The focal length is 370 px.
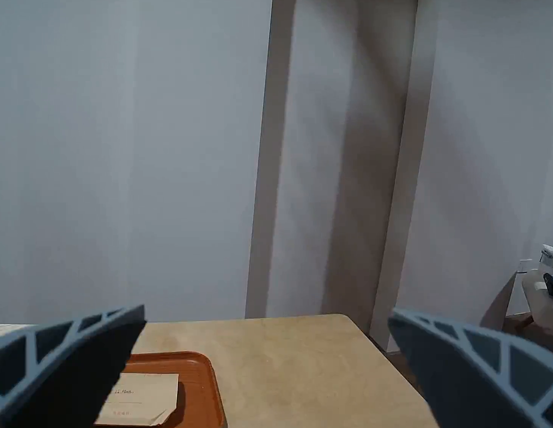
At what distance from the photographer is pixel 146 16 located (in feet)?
4.18

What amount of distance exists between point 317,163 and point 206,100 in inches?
25.74

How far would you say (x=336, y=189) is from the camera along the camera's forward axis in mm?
1876

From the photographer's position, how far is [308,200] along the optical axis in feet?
6.05

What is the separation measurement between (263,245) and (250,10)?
1.06 m

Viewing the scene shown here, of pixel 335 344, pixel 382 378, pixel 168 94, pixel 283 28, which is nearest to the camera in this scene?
pixel 382 378

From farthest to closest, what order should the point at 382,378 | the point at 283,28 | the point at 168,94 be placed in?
the point at 283,28
the point at 168,94
the point at 382,378

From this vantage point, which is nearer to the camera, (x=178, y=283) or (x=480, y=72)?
(x=178, y=283)

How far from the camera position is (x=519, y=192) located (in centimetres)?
199.5

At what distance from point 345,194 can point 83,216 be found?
1.25 m

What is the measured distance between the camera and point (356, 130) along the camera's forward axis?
183.3cm

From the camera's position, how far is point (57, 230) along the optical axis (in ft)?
4.96

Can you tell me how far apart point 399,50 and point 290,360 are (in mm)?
1725

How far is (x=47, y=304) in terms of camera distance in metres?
1.57

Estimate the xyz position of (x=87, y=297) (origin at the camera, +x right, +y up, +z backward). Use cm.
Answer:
(-86.5, -38.7, -162.0)

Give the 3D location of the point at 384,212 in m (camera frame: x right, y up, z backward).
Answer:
(0.582, 0.005, -1.989)

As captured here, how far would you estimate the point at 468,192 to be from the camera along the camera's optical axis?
1.88 metres

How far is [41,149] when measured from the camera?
1421 mm

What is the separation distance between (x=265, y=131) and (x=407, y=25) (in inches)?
36.37

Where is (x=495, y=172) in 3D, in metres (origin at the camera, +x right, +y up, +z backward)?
(1.175, 0.219, -1.905)

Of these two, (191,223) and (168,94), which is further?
(191,223)

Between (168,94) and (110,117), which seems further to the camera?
(110,117)

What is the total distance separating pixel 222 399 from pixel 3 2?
166.3 cm
